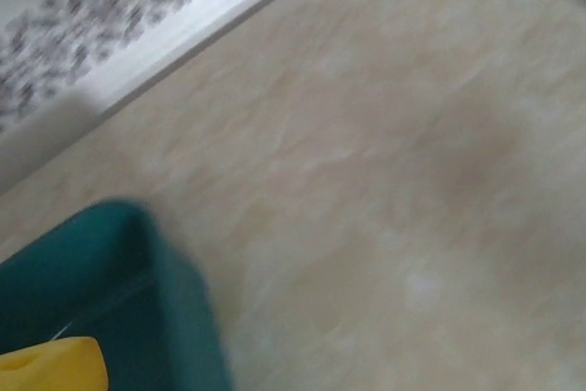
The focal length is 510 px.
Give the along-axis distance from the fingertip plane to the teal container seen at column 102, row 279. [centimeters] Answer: 19.0 cm
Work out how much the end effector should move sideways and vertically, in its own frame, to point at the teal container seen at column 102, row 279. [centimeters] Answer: 15.7 cm to the left / 12.7 cm down
